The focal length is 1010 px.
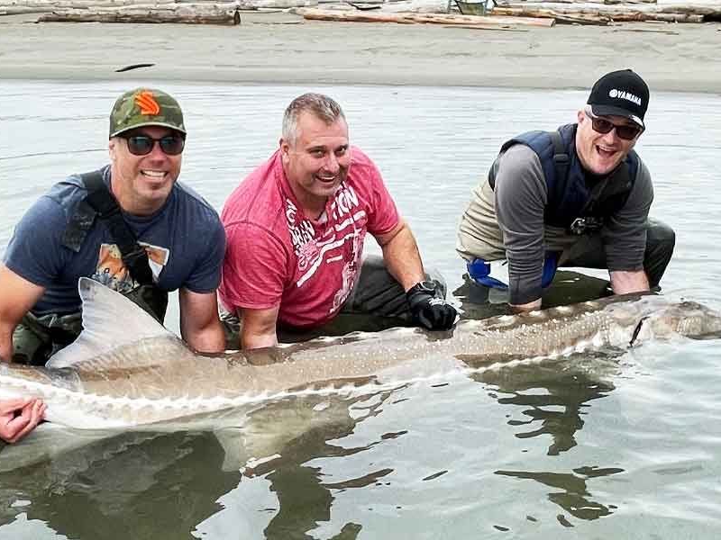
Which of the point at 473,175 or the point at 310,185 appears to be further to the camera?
the point at 473,175

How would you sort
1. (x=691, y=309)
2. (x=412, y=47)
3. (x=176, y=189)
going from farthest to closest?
(x=412, y=47)
(x=691, y=309)
(x=176, y=189)

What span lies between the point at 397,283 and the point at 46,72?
1122 cm

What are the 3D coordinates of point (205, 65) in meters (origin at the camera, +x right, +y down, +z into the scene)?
(-2.34, -3.08, 15.23)

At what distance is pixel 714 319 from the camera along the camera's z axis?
16.0 feet

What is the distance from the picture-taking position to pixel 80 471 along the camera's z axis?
139 inches

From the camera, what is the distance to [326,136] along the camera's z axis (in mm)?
4073

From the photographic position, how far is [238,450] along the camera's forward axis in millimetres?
3683

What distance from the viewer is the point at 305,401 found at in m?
3.88

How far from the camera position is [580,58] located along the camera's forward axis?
48.4 feet

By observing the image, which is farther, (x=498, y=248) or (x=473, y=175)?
(x=473, y=175)

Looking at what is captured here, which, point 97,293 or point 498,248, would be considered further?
point 498,248

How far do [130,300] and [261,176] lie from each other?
0.84 meters

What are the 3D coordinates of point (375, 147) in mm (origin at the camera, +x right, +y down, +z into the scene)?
(138, -1144, 9431)

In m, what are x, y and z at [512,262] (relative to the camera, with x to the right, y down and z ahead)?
(0.74, -0.04, 4.93)

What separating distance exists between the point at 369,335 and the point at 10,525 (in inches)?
65.8

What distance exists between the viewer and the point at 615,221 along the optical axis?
17.0ft

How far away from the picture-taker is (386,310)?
540 cm

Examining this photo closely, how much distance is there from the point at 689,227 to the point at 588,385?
2.96 meters

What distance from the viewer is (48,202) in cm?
374

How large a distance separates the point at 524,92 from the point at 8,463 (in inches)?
406

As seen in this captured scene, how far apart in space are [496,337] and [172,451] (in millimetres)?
1506

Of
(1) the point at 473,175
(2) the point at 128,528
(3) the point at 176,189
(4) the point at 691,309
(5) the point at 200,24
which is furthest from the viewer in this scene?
(5) the point at 200,24
